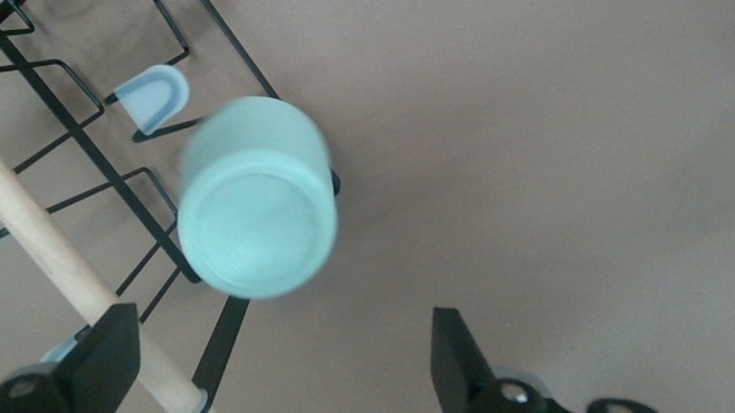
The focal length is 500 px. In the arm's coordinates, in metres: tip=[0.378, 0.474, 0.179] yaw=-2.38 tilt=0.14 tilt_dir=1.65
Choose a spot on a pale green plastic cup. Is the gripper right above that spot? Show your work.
Pale green plastic cup: at (257, 211)
Where the gripper would land: (304, 257)
Offset right in the picture ≈ -0.020 m
Offset up in the picture ≈ 0.020 m
Picture right, in the arm's axes = (cos(yaw), sin(yaw)) = (cos(-2.38), sin(-2.38)) = (-0.724, -0.690)
Picture up, in the arm's axes = (-sin(yaw), cos(yaw)) = (0.690, -0.724)
Move = offset right × picture right + offset up × picture up = -0.020 × (-0.724, -0.690) + 0.020 × (0.690, -0.724) = (0.028, -0.001) m
New position = tip + move = (0.378, 0.474) + (0.028, -0.001) = (0.406, 0.473) m
Distance to move = √(0.028² + (-0.001)²) = 0.028 m
Lined up (within 0.02 m)? 0.028 ≥ 0.02, so no
